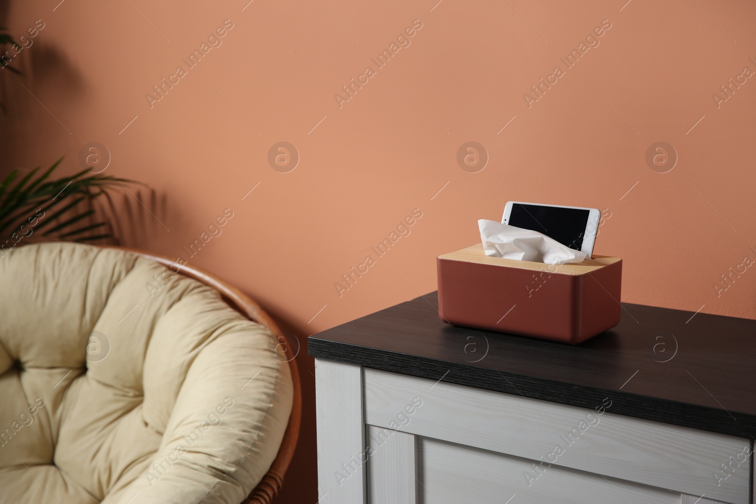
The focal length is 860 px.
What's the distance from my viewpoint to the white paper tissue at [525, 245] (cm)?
116.5
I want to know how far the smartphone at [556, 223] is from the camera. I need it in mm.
1222
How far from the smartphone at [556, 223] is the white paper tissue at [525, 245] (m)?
0.085
